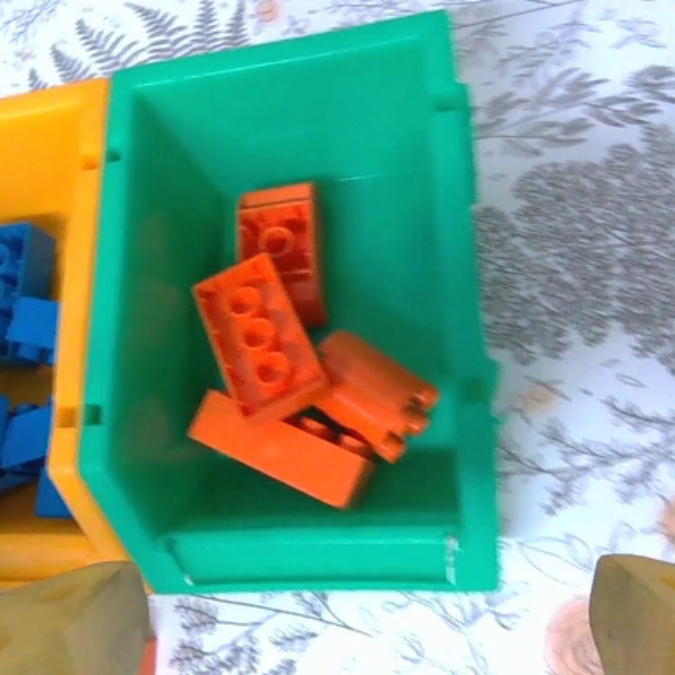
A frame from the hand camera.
Width-wise, the orange lego at (270, 368) comes in at 3 cm.
The distance from the camera to the blue lego at (11, 257) is 28 cm.
The depth of the orange lego at (270, 368) is 22 cm.
